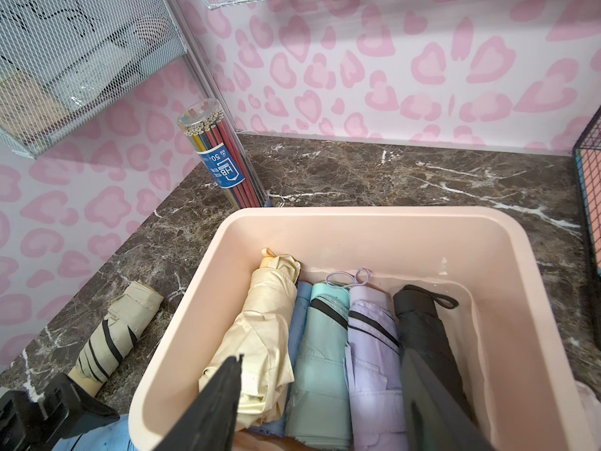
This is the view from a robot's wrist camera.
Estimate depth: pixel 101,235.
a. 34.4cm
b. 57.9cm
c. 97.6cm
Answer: b
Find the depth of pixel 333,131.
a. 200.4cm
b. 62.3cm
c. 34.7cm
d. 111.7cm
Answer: b
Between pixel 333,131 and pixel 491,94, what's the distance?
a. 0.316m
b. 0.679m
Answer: a
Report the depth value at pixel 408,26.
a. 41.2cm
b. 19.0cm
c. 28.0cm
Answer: a
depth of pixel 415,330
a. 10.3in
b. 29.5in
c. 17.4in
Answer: a
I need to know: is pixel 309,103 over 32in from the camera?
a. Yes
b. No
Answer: b
